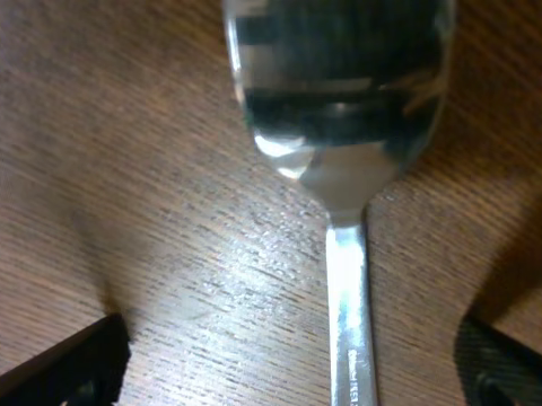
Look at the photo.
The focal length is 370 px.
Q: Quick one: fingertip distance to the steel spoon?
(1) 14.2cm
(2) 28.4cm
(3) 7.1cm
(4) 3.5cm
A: 3
